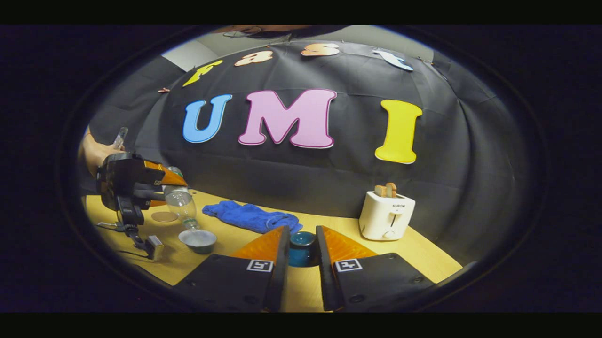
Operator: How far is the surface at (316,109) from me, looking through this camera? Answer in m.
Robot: 0.527
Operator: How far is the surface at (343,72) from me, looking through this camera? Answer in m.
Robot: 0.508
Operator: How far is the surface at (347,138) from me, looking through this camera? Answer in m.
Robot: 0.517
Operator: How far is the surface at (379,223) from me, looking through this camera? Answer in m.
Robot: 0.346
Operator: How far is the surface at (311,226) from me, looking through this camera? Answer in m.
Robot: 0.484
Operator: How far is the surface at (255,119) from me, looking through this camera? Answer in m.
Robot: 0.574
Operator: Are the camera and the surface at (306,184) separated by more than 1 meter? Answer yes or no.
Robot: no
